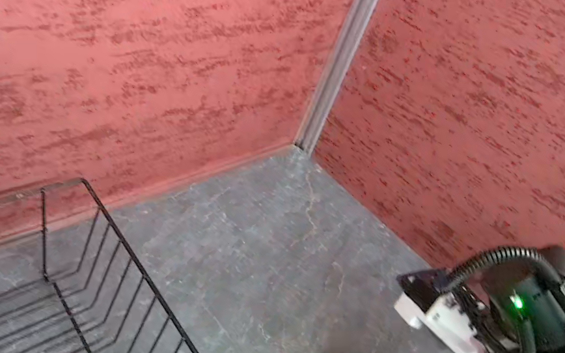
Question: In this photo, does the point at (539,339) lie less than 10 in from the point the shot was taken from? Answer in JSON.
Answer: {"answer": false}

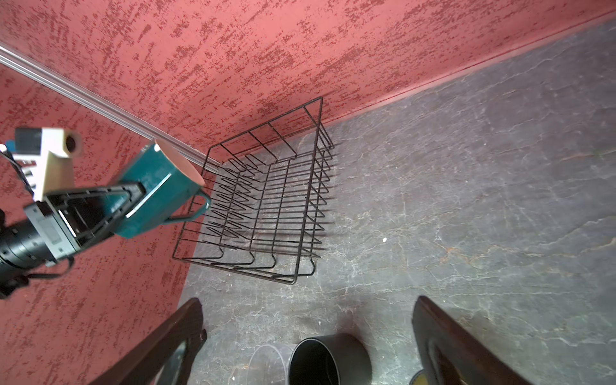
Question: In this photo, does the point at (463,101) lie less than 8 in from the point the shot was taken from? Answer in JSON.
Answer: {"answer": false}

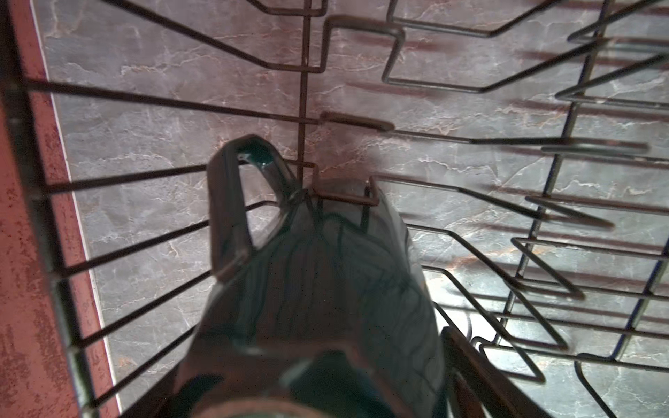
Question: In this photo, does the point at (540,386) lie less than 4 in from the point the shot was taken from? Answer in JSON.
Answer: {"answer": false}

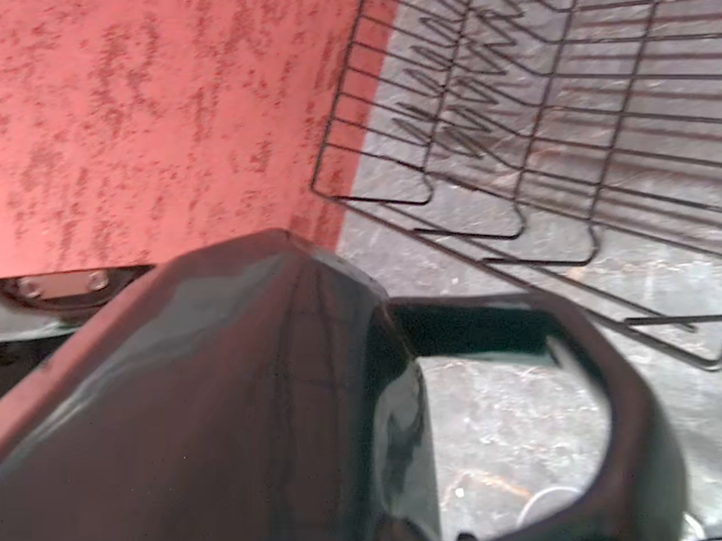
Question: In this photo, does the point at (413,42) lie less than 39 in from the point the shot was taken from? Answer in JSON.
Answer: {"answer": true}

